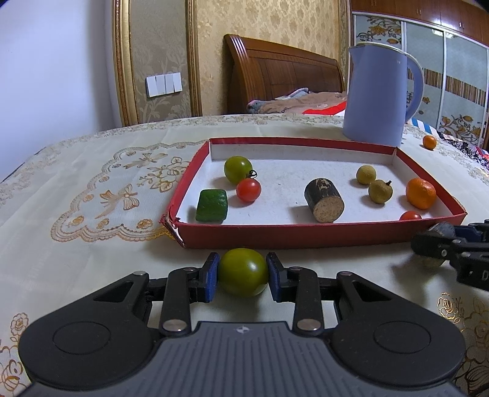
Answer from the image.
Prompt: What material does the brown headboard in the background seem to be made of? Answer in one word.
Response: Wood

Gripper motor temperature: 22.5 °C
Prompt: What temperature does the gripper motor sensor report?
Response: The gripper motor temperature is 22.5 °C.

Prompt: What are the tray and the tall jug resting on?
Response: A table with a patterned tablecloth

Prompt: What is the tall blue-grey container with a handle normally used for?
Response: Holding and pouring drinks

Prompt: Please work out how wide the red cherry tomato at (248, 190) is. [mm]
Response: about 27 millimetres

